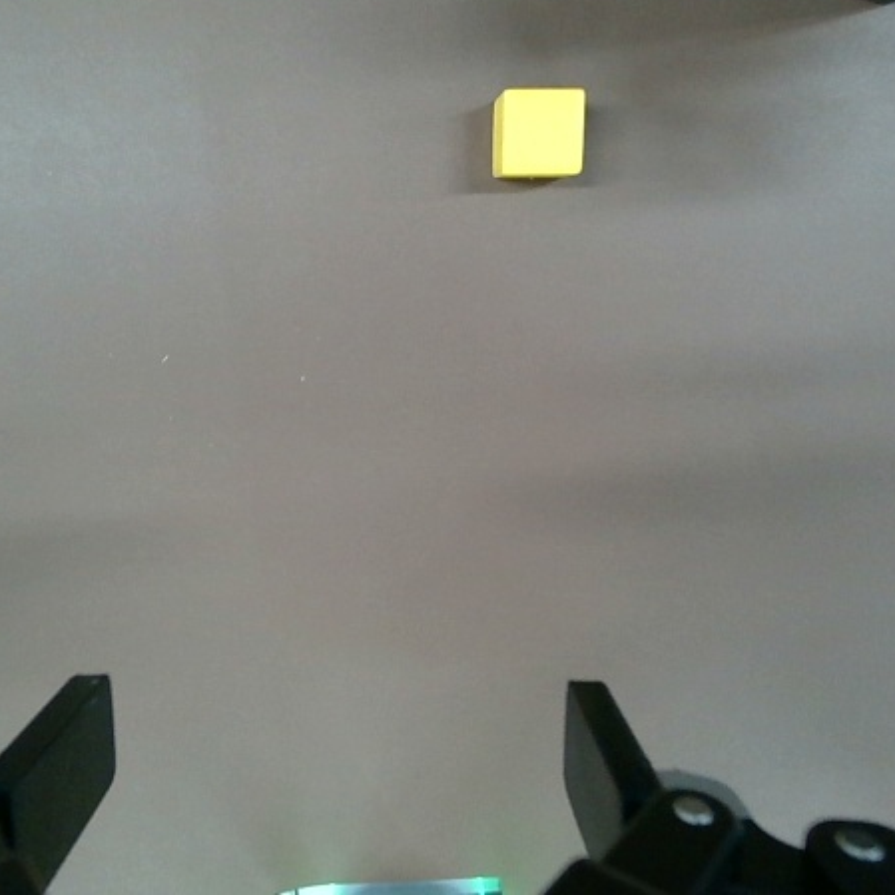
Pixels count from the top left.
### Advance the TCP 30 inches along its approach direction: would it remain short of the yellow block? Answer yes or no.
no

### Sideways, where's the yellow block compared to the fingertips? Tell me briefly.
Looks like 3.9 inches right.

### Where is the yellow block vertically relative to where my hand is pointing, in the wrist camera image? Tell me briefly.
Should be 8.1 inches up.

